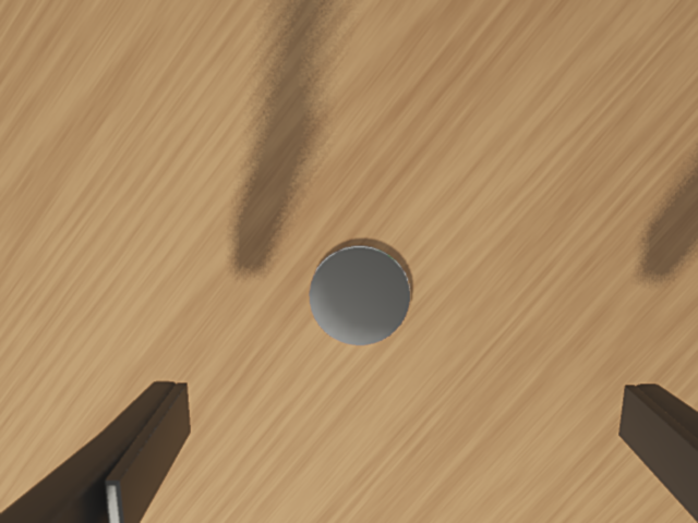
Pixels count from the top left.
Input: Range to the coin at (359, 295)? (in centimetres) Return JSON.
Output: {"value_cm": 12.5}
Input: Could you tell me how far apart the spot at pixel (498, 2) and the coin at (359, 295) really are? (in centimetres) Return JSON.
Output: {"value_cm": 7.2}
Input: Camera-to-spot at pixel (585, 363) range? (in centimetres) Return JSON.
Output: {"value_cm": 12.8}
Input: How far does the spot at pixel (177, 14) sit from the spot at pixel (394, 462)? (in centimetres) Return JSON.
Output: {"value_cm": 11.8}
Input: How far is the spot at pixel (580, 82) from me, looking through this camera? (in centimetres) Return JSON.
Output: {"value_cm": 11.7}
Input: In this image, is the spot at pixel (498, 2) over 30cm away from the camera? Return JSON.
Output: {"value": false}
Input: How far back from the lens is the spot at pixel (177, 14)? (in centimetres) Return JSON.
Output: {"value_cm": 11.7}
